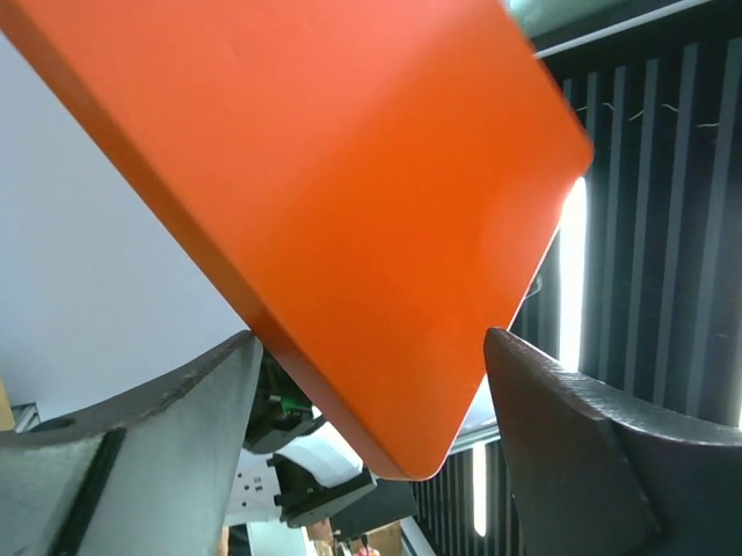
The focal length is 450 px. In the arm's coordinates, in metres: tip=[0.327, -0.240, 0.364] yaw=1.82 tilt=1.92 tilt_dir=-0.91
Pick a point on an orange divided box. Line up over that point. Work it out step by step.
Orange divided box: at (362, 165)
Spot straight below the gripper: (369, 335)
Error right in the picture ≈ -0.029 m
Error up in the picture ≈ -0.048 m, ignoring height (the point only appears above the landing spot because of the viewpoint)
Picture right, in the arm's axes = (cos(yaw), sin(yaw)) = (cos(1.82), sin(1.82)) = (-0.247, 0.969)
Picture up, in the arm's axes = (-sin(yaw), cos(yaw)) = (-0.969, -0.247)
Move = error right × picture right + error up × picture up = -0.029 × (-0.247, 0.969) + (-0.048) × (-0.969, -0.247) = (0.054, -0.016) m
New position = tip + move = (0.327, -0.240) + (0.054, -0.016) = (0.381, -0.256) m
Length of the move = √(0.054² + (-0.016)²) = 0.056 m
Lined up to begin with (within 0.02 m)? 0.056 ≥ 0.02, so no
